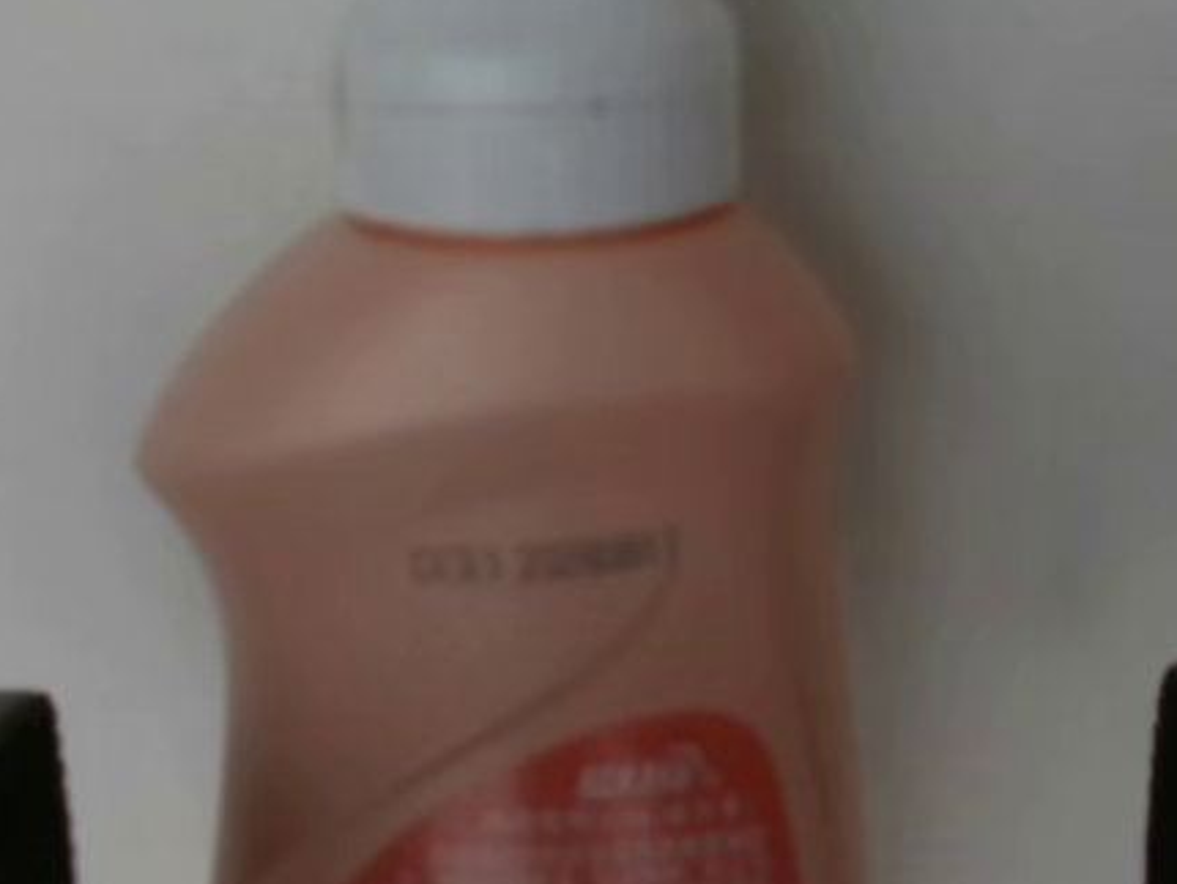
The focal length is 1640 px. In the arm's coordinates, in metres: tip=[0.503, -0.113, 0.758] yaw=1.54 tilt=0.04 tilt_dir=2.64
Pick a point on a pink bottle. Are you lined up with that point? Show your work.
Pink bottle: at (529, 584)
Where the gripper would land: (617, 769)
Gap right in the image ≈ -0.005 m
Gap up in the image ≈ 0.016 m
Image right, in the arm's axes = (cos(yaw), sin(yaw)) = (cos(1.54), sin(1.54)) = (0.031, 1.000)
Image up, in the arm's axes = (-sin(yaw), cos(yaw)) = (-1.000, 0.031)
Move = gap right × image right + gap up × image up = -0.005 × (0.031, 1.000) + 0.016 × (-1.000, 0.031) = (-0.016, -0.005) m
Goal = tip + move = (0.503, -0.113) + (-0.016, -0.005) = (0.487, -0.118) m
Distance to move = √((-0.016)² + (-0.005)²) = 0.017 m
Lined up (within 0.02 m)? 0.017 < 0.02, so yes
